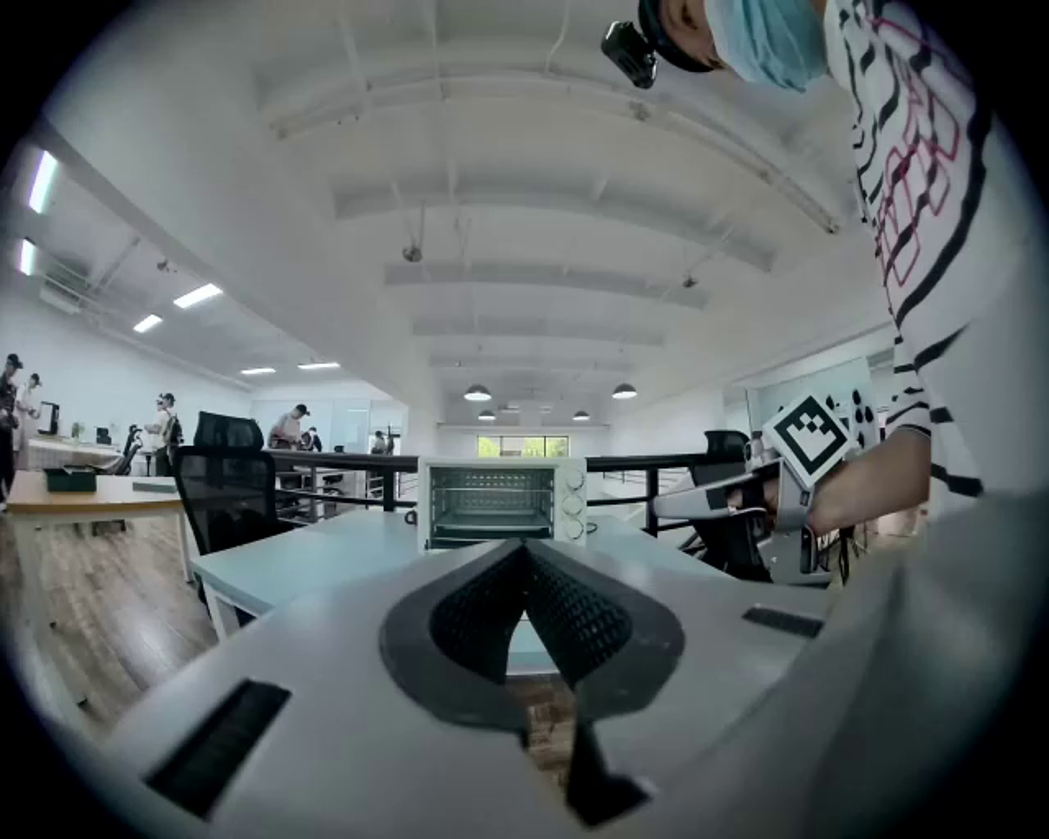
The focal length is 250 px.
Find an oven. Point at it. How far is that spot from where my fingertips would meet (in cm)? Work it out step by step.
Where the fingertips would meet: pixel (538, 534), depth ≈ 11.0 cm
Oven: pixel (476, 498), depth ≈ 82.0 cm
Ahead = object depth - fingertip depth = 82.0 - 11.0 = 71.0 cm
Right of the fingertips ≈ -16.2 cm
Down from the fingertips ≈ 21.6 cm
Straight-line distance = √(ahead² + right² + down²) = √(71.0² + (-16.2)² + 21.6²) = 76.0 cm
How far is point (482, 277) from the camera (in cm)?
336.0
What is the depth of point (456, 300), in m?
3.840
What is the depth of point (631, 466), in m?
1.232
